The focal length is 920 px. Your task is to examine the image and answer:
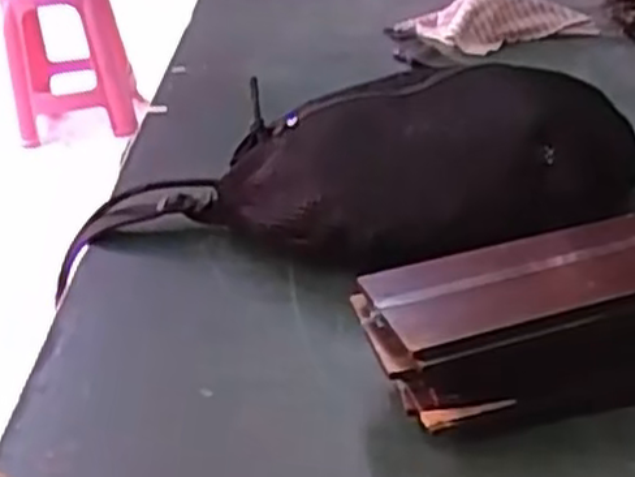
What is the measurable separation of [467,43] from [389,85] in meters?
0.34

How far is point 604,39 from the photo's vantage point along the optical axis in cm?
90.2

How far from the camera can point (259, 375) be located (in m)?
0.48

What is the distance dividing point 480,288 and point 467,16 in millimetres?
548

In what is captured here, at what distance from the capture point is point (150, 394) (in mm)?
466

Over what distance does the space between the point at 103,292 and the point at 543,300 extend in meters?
0.26

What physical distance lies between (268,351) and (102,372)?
8.5 centimetres

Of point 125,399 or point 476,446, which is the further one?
point 125,399

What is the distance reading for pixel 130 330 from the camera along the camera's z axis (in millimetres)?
509

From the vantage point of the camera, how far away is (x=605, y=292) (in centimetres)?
41.2

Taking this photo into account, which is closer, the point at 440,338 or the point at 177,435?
the point at 440,338

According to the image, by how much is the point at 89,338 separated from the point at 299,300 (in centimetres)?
11.6

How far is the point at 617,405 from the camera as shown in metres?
0.43

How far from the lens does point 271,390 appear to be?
46.6cm

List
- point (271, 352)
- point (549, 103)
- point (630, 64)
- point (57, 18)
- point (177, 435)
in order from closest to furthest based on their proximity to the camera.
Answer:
1. point (177, 435)
2. point (271, 352)
3. point (549, 103)
4. point (630, 64)
5. point (57, 18)

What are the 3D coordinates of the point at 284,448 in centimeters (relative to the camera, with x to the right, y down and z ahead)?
(-1.5, 9.7, 42.9)

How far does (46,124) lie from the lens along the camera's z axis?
242.9 cm

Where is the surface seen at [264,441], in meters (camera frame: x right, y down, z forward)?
(-0.024, 0.095, 0.436)

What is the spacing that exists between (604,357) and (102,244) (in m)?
0.33

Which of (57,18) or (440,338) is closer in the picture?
(440,338)

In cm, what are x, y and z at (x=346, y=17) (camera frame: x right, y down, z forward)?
(3.4, -24.8, 103.0)

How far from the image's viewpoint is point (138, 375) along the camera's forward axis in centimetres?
47.9

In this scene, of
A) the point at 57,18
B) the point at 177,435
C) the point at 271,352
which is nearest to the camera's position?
the point at 177,435
